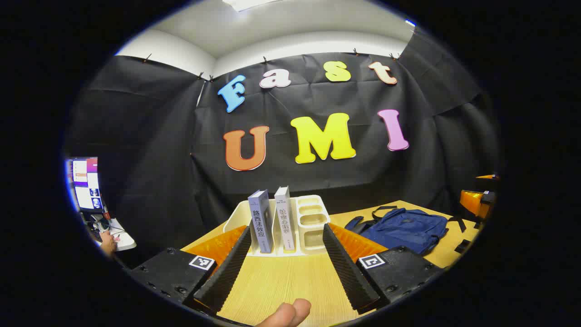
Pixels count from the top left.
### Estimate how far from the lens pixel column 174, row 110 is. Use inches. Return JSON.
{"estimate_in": 28}

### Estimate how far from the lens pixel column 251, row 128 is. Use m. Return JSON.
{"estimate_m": 0.85}

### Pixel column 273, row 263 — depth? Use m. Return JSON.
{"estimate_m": 0.34}

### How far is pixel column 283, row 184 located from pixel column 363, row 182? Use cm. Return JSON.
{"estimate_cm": 45}

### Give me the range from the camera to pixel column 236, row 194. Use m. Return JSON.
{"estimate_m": 0.82}

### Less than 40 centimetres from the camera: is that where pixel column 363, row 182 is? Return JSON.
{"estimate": false}

